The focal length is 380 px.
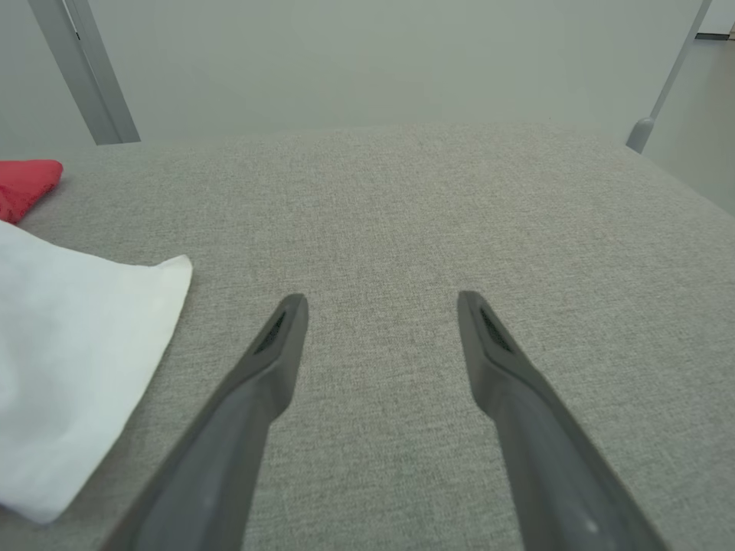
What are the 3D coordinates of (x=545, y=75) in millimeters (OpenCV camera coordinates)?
(308, -346, 640)

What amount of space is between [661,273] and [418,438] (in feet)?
0.597

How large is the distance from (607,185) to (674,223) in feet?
0.176

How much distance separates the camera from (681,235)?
0.811ft

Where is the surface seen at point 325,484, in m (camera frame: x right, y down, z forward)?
(-0.015, 0.074, 0.132)

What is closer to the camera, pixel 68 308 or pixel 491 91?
pixel 68 308

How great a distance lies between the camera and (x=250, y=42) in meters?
0.544

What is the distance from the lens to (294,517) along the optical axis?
0.124m

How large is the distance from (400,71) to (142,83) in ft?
1.307

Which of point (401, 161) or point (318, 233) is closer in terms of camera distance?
point (318, 233)

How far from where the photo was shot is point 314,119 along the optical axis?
2.084ft

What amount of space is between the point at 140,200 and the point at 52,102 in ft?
1.641

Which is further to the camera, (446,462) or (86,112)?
(86,112)

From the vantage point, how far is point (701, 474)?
138 millimetres

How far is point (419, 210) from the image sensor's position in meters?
0.248

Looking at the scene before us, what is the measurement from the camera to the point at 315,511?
0.126 meters

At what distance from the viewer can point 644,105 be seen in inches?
27.79
